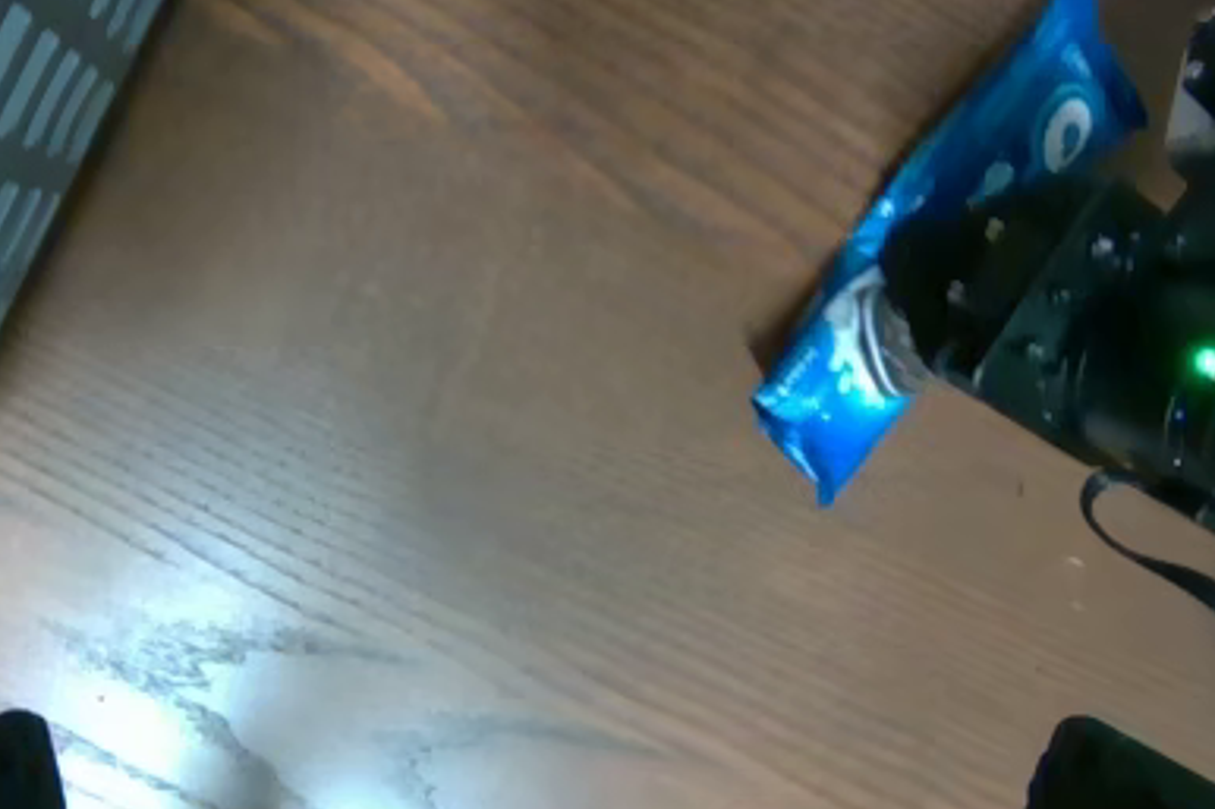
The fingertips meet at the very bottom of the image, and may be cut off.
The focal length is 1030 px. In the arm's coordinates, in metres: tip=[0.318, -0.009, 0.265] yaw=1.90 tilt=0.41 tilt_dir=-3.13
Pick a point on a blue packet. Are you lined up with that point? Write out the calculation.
Blue packet: at (1040, 121)
Going straight down, the gripper lands at: (432, 455)
Offset right in the picture ≈ 0.205 m
Offset up in the picture ≈ 0.119 m
Picture right, in the arm's axes = (cos(yaw), sin(yaw)) = (cos(1.90), sin(1.90)) = (-0.323, 0.946)
Picture up, in the arm's axes = (-sin(yaw), cos(yaw)) = (-0.946, -0.323)
Move = offset right * picture right + offset up * picture up = 0.205 * (-0.323, 0.946) + 0.119 * (-0.946, -0.323) = (-0.179, 0.155) m
New position = tip + move = (0.318, -0.009) + (-0.179, 0.155) = (0.139, 0.146) m
Length of the move = sqrt((-0.179)^2 + 0.155^2) = 0.237 m
Lined up (within 0.02 m)? 0.237 >= 0.02, so no
